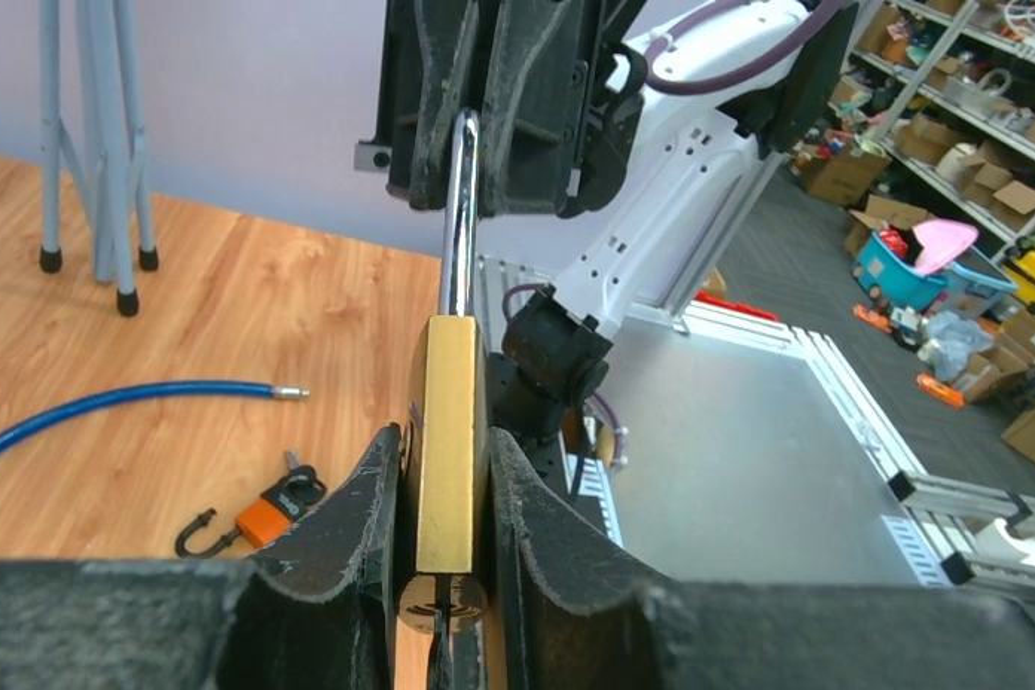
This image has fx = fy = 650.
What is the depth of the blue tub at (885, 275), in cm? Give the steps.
Real size ≈ 43.9 cm
Edge pixels: (858, 256), (931, 302)
Size in the image = √((931 - 858)² + (302 - 256)²) = 86 px
Distance from the camera = focal length · real size / size in the image = 650 · 43.9 / 86 = 331.8 cm
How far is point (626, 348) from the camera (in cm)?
81.5
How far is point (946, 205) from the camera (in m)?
3.964
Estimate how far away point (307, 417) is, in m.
0.578
